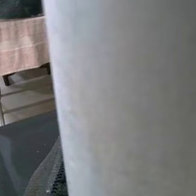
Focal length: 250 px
Judging by eye, the surface at (56, 155) is 7.3 centimetres from the camera.
The photo places the leg at pixel (177, 88) at a depth of 4.1 centimetres.
The distance from the leg at pixel (177, 88) to the surface at (74, 131) is 2.3 centimetres.
In camera coordinates, the surface at (150, 108) has a depth of 4.4 centimetres.
